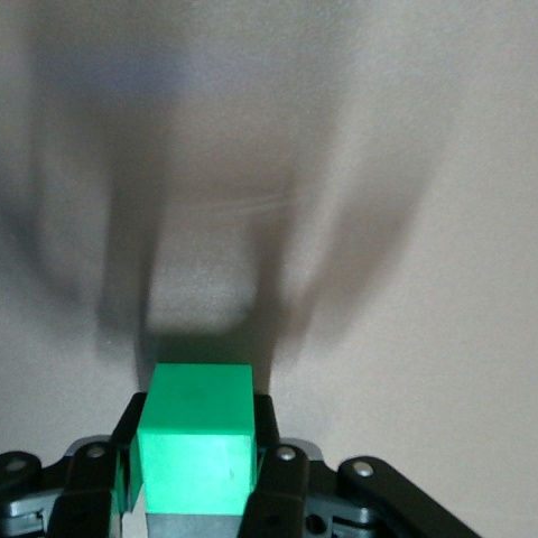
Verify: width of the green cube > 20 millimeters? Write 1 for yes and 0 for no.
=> 1
